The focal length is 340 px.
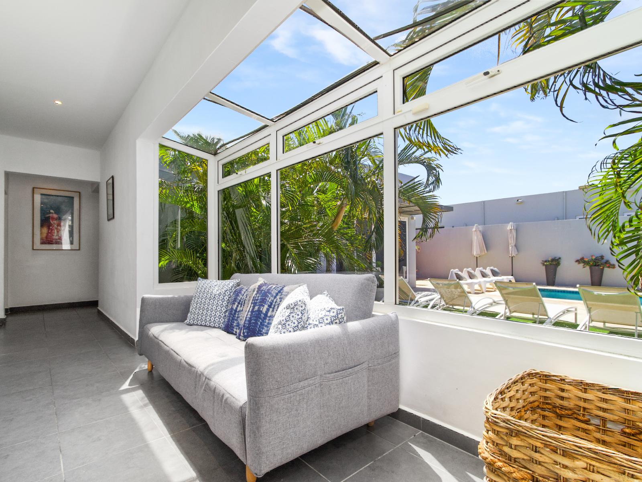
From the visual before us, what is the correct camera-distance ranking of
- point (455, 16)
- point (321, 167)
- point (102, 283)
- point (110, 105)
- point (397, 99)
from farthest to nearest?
point (102, 283), point (110, 105), point (321, 167), point (397, 99), point (455, 16)

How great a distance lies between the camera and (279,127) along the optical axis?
3.42 m

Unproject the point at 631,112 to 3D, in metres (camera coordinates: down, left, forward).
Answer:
(-0.53, -1.28, 1.40)

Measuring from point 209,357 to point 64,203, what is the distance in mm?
6310

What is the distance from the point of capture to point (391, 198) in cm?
235

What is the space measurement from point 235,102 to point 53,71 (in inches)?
77.2

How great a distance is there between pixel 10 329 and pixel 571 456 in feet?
21.1

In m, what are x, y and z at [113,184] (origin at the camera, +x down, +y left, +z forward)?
(-0.85, 3.11, 5.10)

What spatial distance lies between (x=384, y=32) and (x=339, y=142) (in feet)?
2.76

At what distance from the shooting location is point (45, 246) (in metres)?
6.36

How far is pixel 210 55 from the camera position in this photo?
2.27m

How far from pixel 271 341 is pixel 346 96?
201 centimetres

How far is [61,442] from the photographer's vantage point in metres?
1.97

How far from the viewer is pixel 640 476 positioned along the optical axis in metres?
0.90

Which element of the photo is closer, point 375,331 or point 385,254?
point 375,331

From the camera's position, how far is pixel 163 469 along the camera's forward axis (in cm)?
171

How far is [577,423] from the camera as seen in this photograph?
4.55 ft

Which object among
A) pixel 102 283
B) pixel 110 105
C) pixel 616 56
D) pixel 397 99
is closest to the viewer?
pixel 616 56

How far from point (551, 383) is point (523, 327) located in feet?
1.01

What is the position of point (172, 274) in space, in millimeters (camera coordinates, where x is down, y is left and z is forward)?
(421, 1884, 4320)

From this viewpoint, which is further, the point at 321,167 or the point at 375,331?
the point at 321,167

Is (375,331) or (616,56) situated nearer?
(616,56)

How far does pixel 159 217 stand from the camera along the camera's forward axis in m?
4.17
